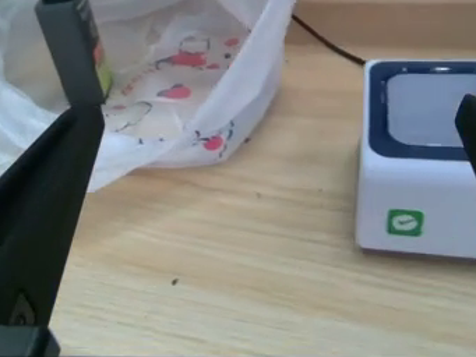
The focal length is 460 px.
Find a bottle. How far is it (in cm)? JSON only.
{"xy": [63, 11], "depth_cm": 38.6}
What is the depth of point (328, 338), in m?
0.226
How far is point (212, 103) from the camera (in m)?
0.319
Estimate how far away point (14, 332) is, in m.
0.061
